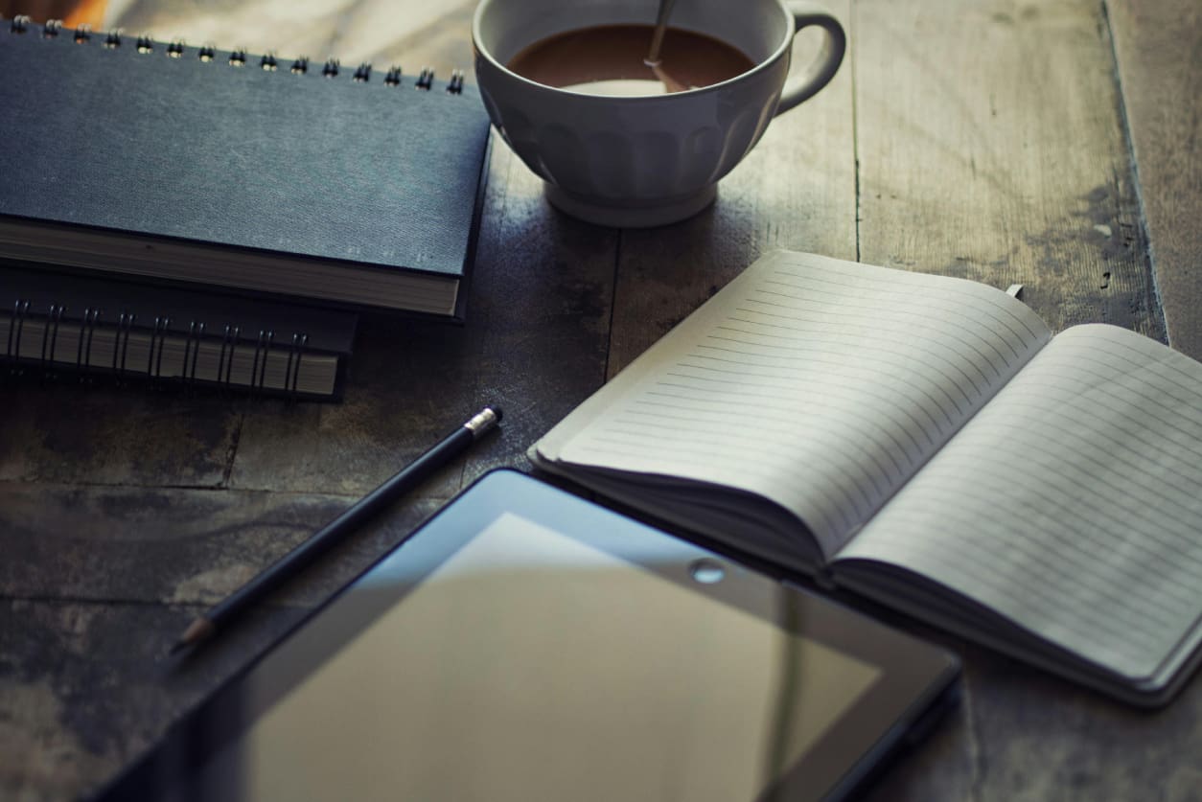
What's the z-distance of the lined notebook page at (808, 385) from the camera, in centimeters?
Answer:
64.5 cm
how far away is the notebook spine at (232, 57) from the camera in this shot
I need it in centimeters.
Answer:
77.5 cm
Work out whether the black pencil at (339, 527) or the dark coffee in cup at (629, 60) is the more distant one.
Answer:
the dark coffee in cup
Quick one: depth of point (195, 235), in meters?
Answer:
0.664 m
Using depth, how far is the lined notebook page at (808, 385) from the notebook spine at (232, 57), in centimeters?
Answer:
29.8 cm
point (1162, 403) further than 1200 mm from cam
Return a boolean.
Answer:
false
